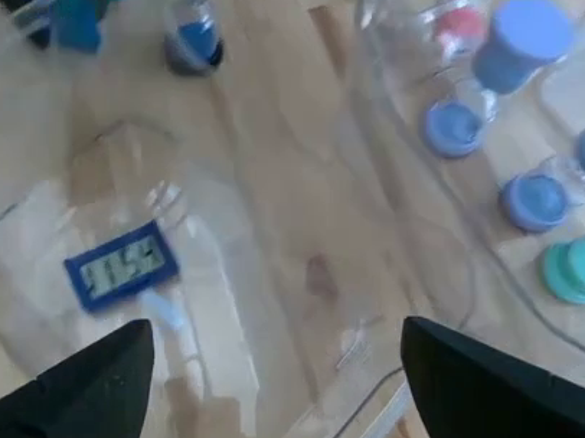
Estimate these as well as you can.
How far forward is the small blue-framed digital clock, measured from the fingertips along where the gripper points, in inches? Round it. Return JSON. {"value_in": 7}
how far left or right do the fingers have to go to be in line with the small blue-framed digital clock
Give it in inches. Round it. Return JSON. Use signs: + is left. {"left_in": 3}
